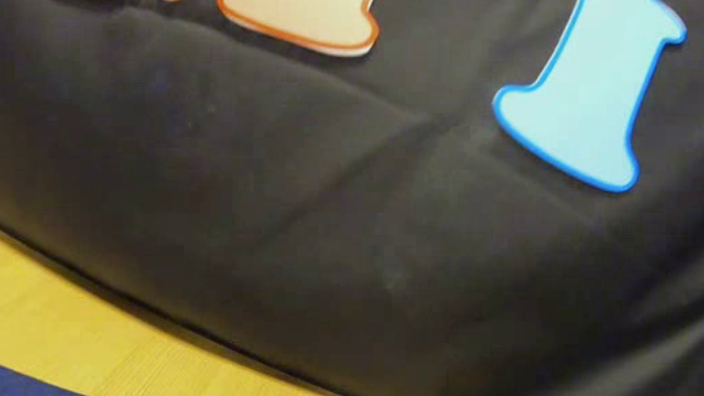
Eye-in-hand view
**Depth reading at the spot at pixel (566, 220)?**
Approximately 0.377 meters

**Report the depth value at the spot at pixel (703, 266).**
Approximately 0.383 meters

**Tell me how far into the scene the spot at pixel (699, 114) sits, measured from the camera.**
Approximately 0.348 meters

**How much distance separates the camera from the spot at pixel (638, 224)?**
Approximately 0.374 meters

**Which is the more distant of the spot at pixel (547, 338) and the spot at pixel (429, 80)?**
The spot at pixel (547, 338)

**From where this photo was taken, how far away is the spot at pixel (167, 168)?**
Approximately 0.366 meters

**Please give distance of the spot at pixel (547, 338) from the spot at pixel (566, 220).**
Approximately 0.156 meters

